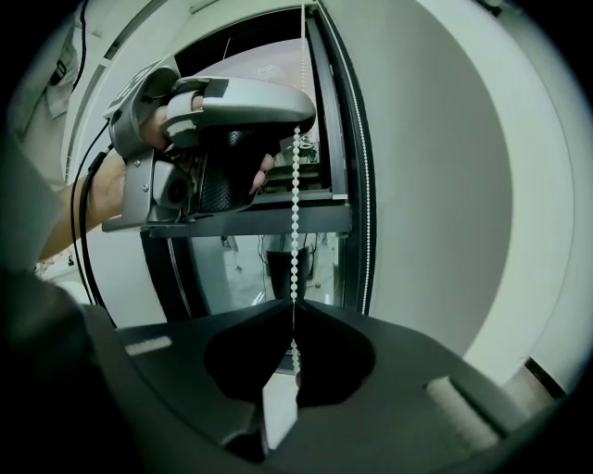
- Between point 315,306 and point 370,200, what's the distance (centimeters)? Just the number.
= 22.9
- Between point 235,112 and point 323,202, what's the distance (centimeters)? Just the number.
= 25.5
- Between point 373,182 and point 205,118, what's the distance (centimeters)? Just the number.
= 26.6
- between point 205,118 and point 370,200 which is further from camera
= point 370,200
